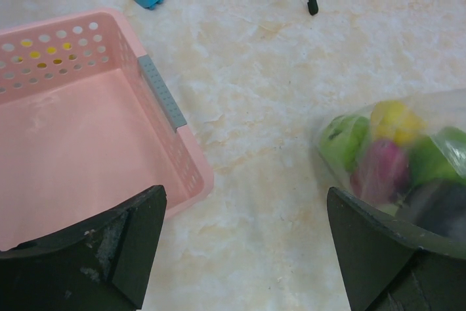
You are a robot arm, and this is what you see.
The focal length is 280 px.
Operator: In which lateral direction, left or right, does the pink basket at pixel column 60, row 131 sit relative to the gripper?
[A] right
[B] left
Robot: [B] left
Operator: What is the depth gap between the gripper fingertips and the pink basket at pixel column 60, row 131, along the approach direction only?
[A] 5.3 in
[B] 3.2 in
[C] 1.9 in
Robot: [A] 5.3 in
